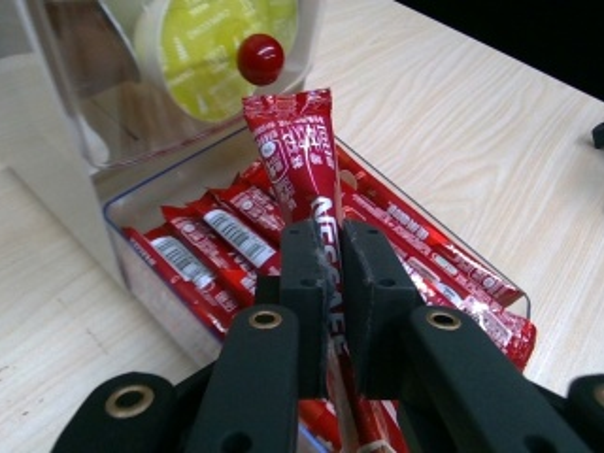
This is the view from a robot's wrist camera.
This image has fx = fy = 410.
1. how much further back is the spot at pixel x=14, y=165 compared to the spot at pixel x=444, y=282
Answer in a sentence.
In this image, the spot at pixel x=14, y=165 is behind the spot at pixel x=444, y=282 by roughly 2.0 inches.
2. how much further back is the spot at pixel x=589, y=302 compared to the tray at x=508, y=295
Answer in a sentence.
In this image, the spot at pixel x=589, y=302 is behind the tray at x=508, y=295 by roughly 3.3 inches.
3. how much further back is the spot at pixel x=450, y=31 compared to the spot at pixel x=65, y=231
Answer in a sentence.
In this image, the spot at pixel x=450, y=31 is behind the spot at pixel x=65, y=231 by roughly 10.8 inches.
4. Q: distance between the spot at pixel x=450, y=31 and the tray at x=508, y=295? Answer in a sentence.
The actual distance between the spot at pixel x=450, y=31 and the tray at x=508, y=295 is close to 17.4 inches.
